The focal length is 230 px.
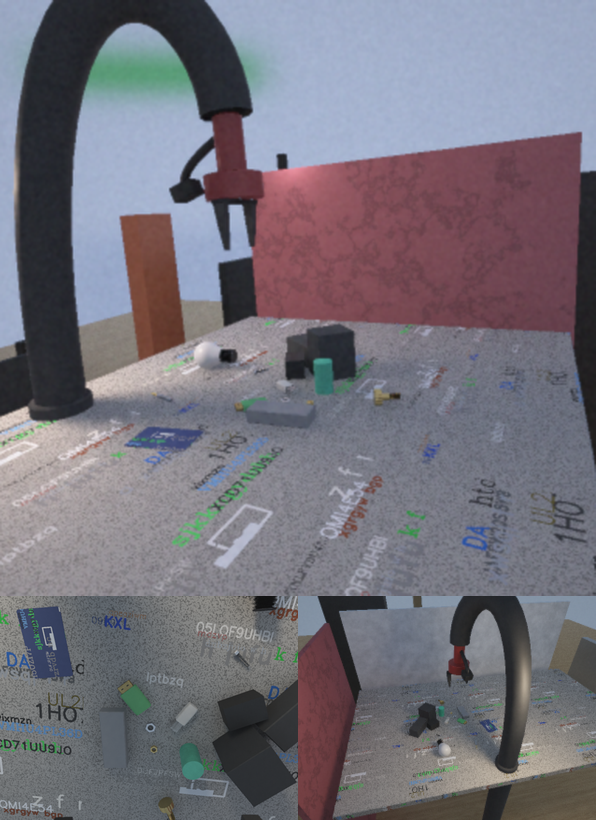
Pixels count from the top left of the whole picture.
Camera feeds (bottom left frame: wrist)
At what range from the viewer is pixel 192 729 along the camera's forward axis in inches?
12.98

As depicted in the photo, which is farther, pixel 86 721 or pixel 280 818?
pixel 280 818

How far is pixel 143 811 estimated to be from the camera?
1.257ft

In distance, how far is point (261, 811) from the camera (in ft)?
1.222

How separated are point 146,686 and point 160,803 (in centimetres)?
19.0

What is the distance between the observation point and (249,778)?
261 mm

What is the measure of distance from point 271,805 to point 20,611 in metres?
0.465

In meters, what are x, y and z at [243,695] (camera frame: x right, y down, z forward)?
(0.125, -0.016, 0.298)

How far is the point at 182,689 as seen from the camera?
311mm

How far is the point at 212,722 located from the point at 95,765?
19.1 cm

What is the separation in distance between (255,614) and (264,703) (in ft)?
0.363

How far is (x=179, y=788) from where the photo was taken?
1.196 ft

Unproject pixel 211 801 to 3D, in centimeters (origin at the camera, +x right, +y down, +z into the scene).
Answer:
(10.4, 15.4, 37.1)

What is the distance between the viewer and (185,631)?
11.25 inches

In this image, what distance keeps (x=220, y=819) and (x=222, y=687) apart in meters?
0.232

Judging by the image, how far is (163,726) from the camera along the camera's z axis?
33.0 cm

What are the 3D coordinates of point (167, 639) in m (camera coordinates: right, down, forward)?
(0.024, -0.088, 0.290)

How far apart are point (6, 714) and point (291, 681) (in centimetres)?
40.1

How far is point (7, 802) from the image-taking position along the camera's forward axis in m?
0.389
